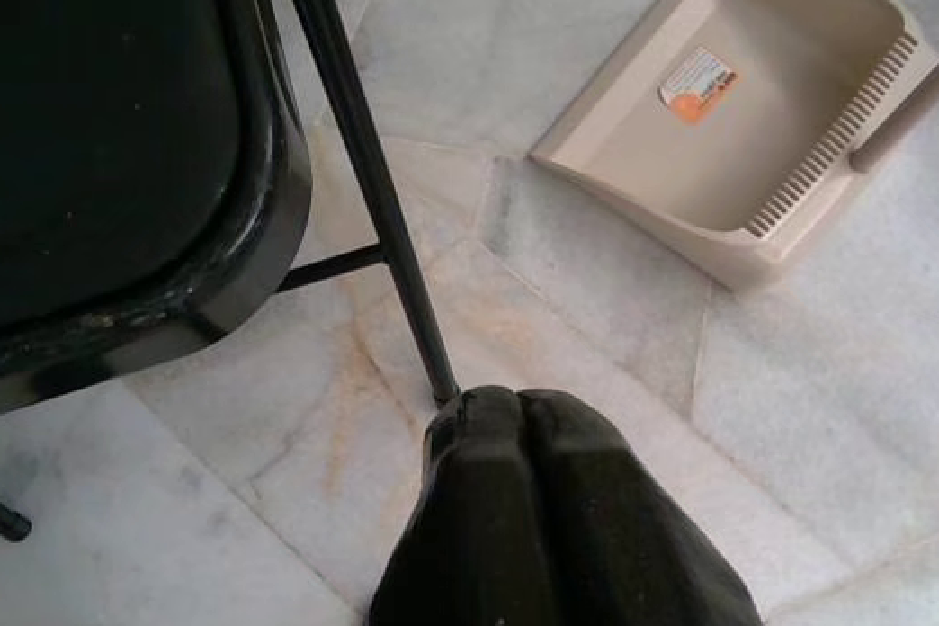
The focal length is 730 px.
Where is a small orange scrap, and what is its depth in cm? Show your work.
Position in the image: (698, 83)
Edge pixels: (673, 111), (718, 60)
Span in pixels = sqrt((718 - 673)^2 + (111 - 60)^2) = 68 px
Actual span ≈ 6.1 cm
Depth = focal length * actual span / span in pixels = 730 * 6.1 / 68 = 65.5 cm
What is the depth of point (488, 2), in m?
0.680
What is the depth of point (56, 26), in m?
0.246
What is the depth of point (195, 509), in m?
0.638
